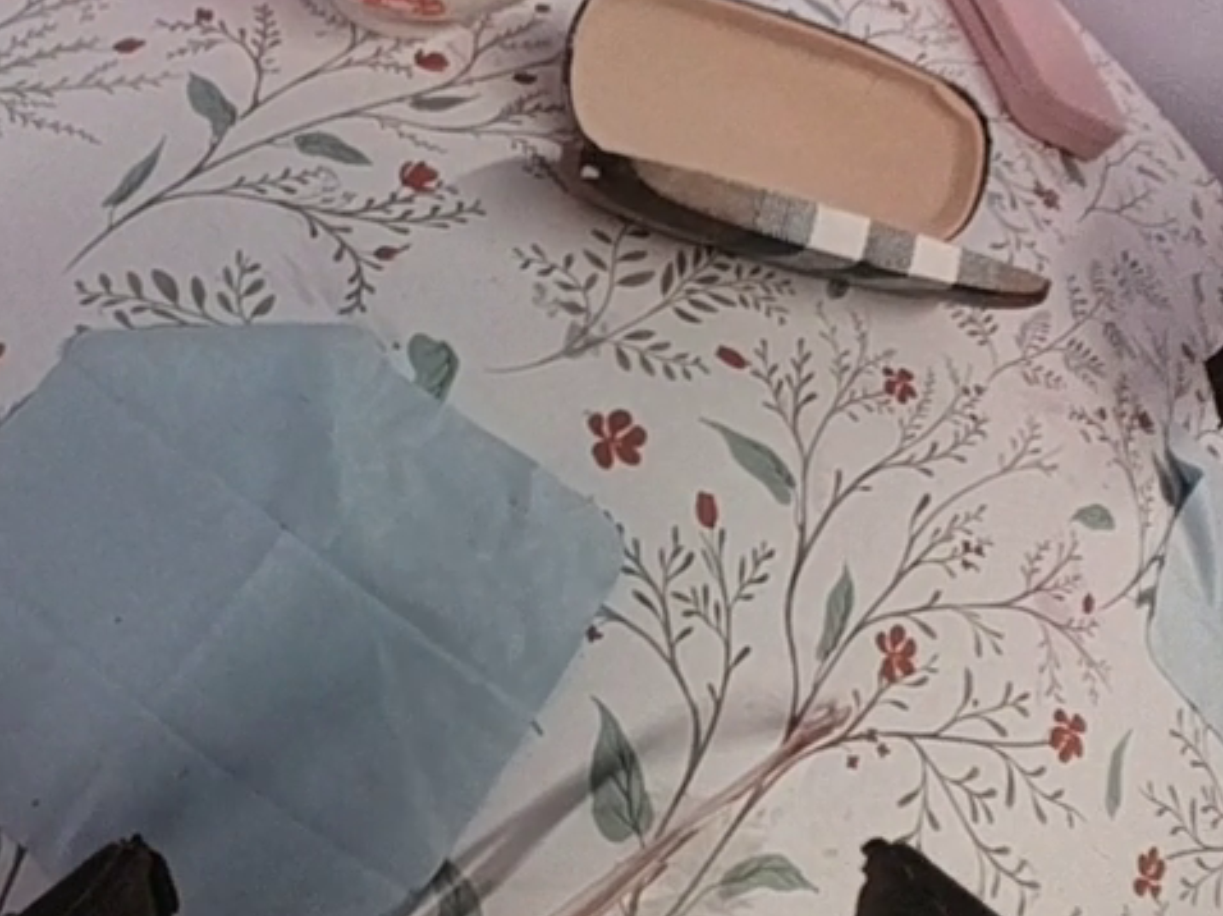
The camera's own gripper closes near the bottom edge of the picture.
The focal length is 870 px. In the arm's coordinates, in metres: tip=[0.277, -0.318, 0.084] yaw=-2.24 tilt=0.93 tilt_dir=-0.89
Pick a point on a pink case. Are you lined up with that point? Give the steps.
Pink case: pixel (1037, 62)
Where the gripper would land if lowered vertically: (401, 881)
Offset right in the picture ≈ 0.282 m
Offset up in the picture ≈ 0.328 m
Picture right, in the arm's axes = (cos(yaw), sin(yaw)) = (cos(-2.24), sin(-2.24)) = (-0.620, -0.784)
Picture up, in the arm's axes = (-sin(yaw), cos(yaw)) = (0.784, -0.620)
Move = offset right * picture right + offset up * picture up = 0.282 * (-0.620, -0.784) + 0.328 * (0.784, -0.620) = (0.082, -0.424) m
New position = tip + move = (0.277, -0.318) + (0.082, -0.424) = (0.359, -0.742) m
Distance to move = sqrt(0.082^2 + (-0.424)^2) = 0.432 m
Lined up (within 0.02 m)? 0.432 >= 0.02, so no
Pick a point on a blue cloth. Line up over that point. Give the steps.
Blue cloth: pixel (236, 607)
Where the gripper would land if lowered vertically: (401, 881)
Offset right in the picture ≈ -0.037 m
Offset up in the picture ≈ 0.055 m
Picture right, in the arm's axes = (cos(yaw), sin(yaw)) = (cos(-2.24), sin(-2.24)) = (-0.620, -0.784)
Picture up, in the arm's axes = (-sin(yaw), cos(yaw)) = (0.784, -0.620)
Move = offset right * picture right + offset up * picture up = -0.037 * (-0.620, -0.784) + 0.055 * (0.784, -0.620) = (0.066, -0.005) m
New position = tip + move = (0.277, -0.318) + (0.066, -0.005) = (0.343, -0.323) m
Distance to move = sqrt(0.066^2 + (-0.005)^2) = 0.066 m
Lined up before the move (within 0.02 m)? 0.066 >= 0.02, so no
